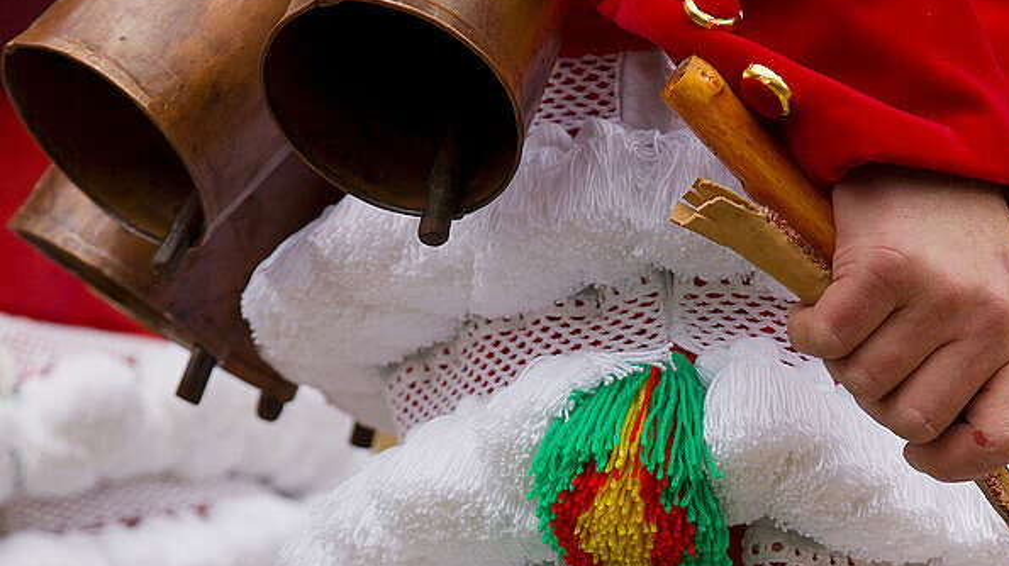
> How far away from the viewer does the wooden stick at (750, 155) sit?
94.5 centimeters.
> Let me know the depth of the large copper bell at (424, 11).
98.1 centimeters.
> From the camera, how far is pixel (563, 126)?
108.3 centimeters.
> Distance from the large copper bell at (424, 11) to pixel (428, 392)?
19.8 centimeters.
> Depth of pixel (428, 392) from the viewer?
113.9 centimeters.
> I'd like the distance from the camera to pixel (12, 304).
148.0 centimeters.
> Say how far pixel (12, 304) is from the wooden stick at (750, 155).
64.4 centimeters.
